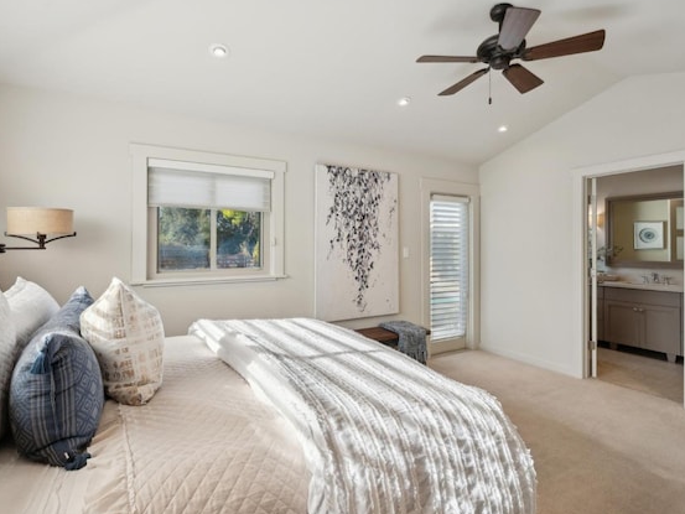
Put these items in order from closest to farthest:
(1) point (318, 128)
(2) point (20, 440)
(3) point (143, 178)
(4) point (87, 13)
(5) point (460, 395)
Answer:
(2) point (20, 440)
(5) point (460, 395)
(4) point (87, 13)
(3) point (143, 178)
(1) point (318, 128)

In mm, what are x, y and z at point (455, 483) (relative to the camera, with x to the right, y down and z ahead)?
(354, 712, 1194)

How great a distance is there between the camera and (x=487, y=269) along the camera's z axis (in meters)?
4.83

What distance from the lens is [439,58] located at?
231 cm

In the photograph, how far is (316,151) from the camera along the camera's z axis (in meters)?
3.79

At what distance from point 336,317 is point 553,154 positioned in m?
2.91

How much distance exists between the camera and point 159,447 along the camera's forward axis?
1.02 metres

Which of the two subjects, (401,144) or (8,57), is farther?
(401,144)

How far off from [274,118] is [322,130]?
51 centimetres

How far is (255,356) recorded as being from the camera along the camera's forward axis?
1.62 meters

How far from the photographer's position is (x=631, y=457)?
239cm

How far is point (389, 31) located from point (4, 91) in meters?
2.66

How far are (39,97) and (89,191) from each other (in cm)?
71

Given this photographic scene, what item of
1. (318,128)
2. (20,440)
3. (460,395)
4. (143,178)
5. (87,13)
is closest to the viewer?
(20,440)

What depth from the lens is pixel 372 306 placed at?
13.4 feet

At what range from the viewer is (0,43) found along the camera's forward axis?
2.26 metres

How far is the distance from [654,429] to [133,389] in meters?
3.43

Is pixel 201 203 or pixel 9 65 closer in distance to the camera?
pixel 9 65

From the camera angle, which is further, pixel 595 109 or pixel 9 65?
pixel 595 109

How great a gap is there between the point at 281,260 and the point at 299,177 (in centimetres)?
82

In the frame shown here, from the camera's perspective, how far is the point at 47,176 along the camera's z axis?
273 centimetres

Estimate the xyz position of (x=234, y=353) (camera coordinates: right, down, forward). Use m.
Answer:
(-0.49, 0.44, 1.74)

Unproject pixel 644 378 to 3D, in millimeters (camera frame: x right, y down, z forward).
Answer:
(3067, 1232, 3849)
